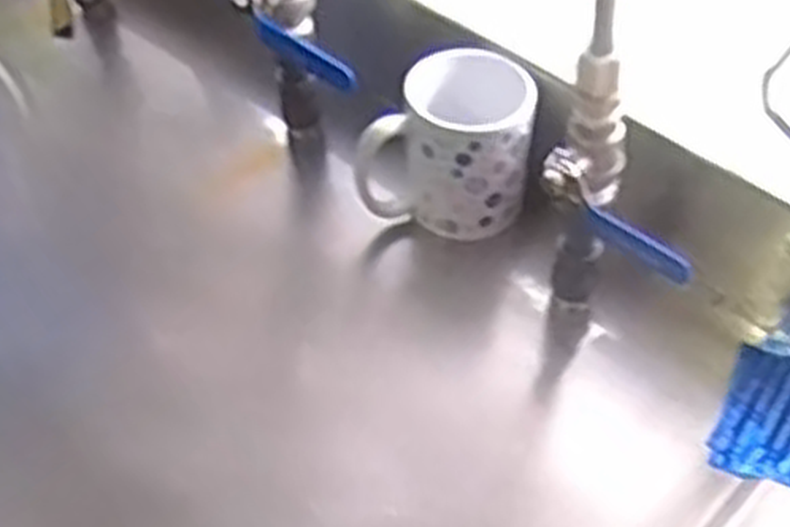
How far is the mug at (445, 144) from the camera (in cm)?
72.0
